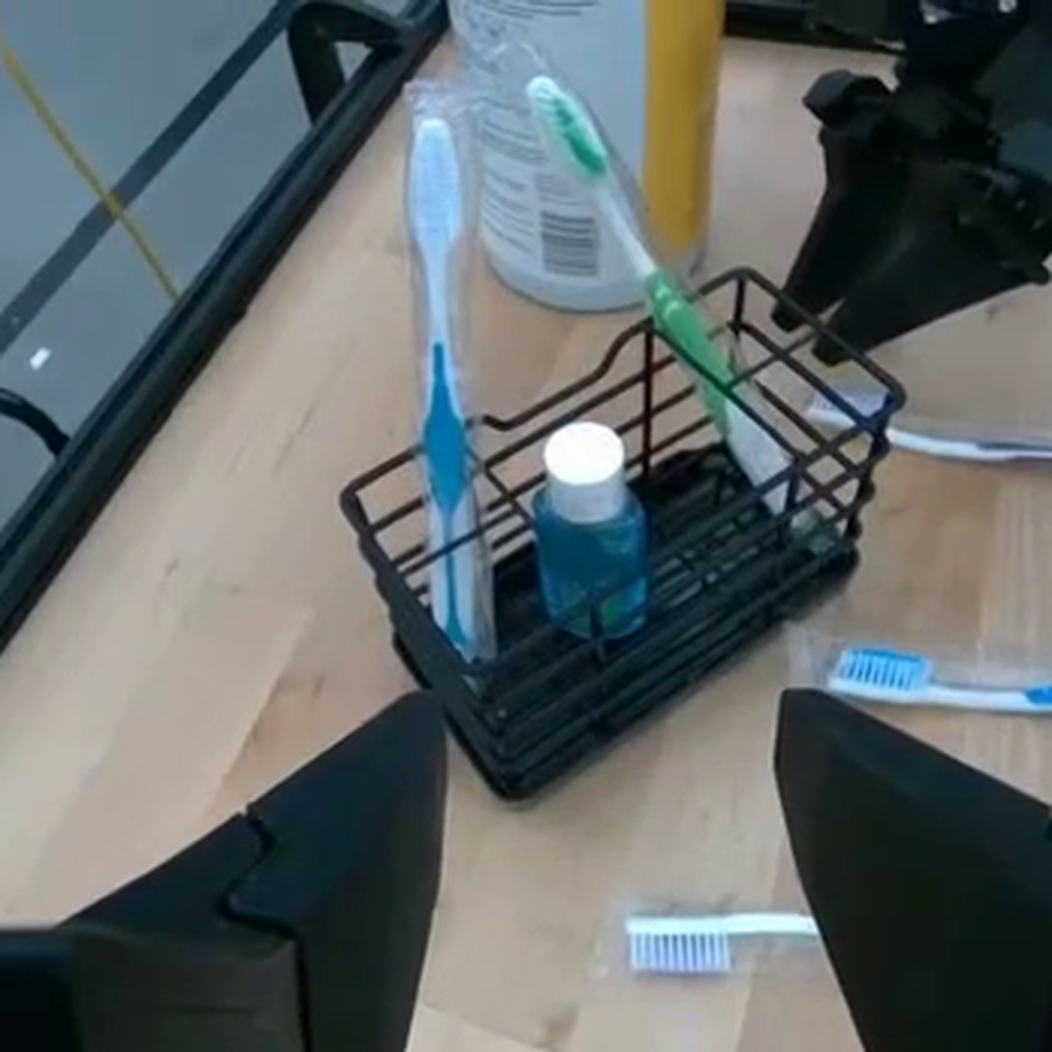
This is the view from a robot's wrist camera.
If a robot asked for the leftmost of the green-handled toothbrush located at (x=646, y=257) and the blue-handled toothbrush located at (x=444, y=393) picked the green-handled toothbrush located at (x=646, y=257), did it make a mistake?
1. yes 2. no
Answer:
1. yes
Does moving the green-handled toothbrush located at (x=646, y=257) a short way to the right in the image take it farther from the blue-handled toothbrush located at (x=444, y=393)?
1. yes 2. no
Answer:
1. yes
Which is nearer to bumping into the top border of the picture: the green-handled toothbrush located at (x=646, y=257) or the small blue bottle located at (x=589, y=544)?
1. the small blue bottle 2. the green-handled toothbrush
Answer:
2. the green-handled toothbrush
